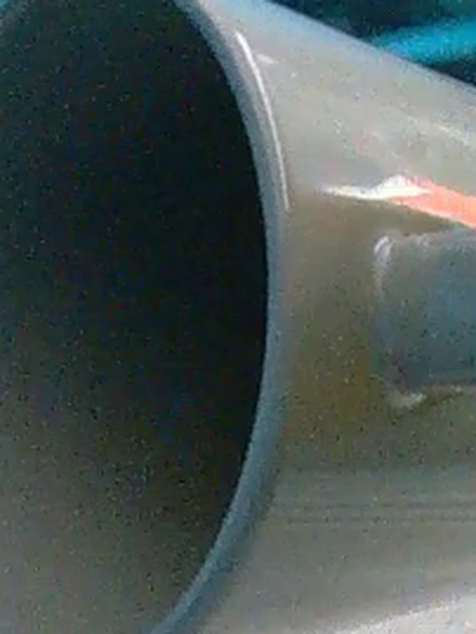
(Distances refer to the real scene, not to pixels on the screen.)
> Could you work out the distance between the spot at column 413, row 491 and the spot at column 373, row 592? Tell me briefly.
approx 1.6 centimeters
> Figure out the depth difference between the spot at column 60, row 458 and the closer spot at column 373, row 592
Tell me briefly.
3.3 centimeters.
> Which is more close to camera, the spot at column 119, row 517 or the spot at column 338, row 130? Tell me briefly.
The spot at column 338, row 130, it seems.
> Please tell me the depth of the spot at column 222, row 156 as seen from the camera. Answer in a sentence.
Its depth is about 14.0 centimeters.
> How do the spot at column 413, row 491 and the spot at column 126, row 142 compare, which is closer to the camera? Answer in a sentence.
It's the spot at column 413, row 491.
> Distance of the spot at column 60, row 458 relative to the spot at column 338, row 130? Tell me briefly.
Roughly 7.1 centimeters.
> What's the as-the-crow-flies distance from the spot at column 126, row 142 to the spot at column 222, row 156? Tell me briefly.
~1.6 centimeters
